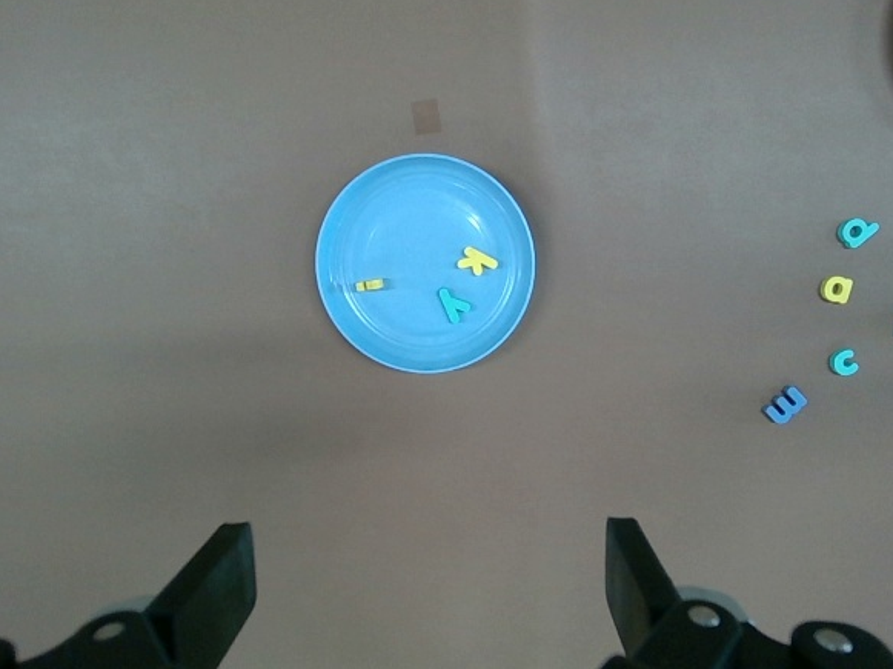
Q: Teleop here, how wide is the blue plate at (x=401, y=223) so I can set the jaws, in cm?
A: 19.8 cm
